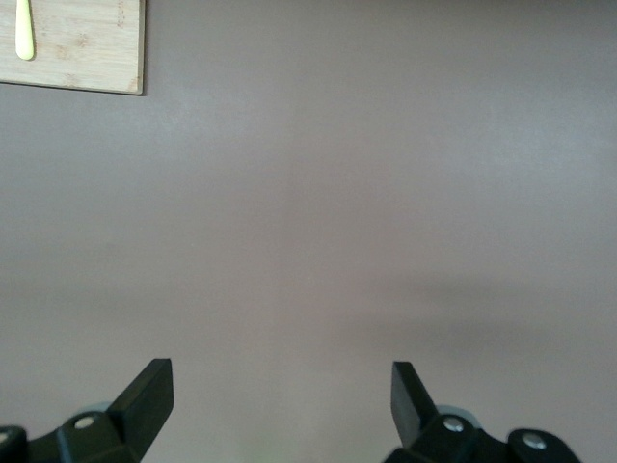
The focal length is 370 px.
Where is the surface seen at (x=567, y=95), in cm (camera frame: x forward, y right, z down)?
(54.1, 37.6, -20.1)

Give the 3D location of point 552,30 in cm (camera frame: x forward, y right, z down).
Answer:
(52.7, 34.5, -28.9)

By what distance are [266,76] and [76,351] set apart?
54.2 centimetres

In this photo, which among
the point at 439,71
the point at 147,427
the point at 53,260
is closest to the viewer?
the point at 147,427

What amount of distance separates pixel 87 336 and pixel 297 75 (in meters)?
0.537

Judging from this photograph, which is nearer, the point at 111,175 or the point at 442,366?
the point at 111,175

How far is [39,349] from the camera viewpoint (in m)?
0.617

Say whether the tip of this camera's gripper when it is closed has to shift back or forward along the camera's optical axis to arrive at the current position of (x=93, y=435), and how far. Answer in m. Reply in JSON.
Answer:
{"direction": "back", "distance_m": 0.064}

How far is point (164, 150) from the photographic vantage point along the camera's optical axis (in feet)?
1.850

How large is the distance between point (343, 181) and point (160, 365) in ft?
1.510

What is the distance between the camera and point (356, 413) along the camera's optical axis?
628 millimetres

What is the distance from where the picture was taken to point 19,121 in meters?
0.559

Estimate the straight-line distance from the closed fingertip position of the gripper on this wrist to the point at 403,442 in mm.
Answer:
55

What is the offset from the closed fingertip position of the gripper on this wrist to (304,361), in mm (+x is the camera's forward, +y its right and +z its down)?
(451, 0, 152)

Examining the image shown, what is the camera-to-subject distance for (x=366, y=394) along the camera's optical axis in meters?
0.622

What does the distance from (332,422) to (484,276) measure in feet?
1.148

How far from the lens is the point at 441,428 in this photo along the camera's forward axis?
0.337 ft

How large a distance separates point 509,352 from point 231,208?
505 mm

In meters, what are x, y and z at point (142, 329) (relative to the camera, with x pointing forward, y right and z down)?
(0.609, -0.277, 0.158)

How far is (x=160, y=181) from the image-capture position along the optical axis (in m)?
0.572

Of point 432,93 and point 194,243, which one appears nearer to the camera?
point 432,93

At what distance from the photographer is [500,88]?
54.1 centimetres

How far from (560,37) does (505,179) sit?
211 millimetres

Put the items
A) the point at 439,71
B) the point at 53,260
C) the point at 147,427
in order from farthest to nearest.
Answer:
the point at 53,260 → the point at 439,71 → the point at 147,427

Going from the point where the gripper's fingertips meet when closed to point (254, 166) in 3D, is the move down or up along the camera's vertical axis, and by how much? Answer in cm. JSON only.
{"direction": "up", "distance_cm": 16.1}

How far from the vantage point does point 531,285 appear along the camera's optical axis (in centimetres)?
58.7

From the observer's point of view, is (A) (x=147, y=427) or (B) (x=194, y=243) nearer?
(A) (x=147, y=427)
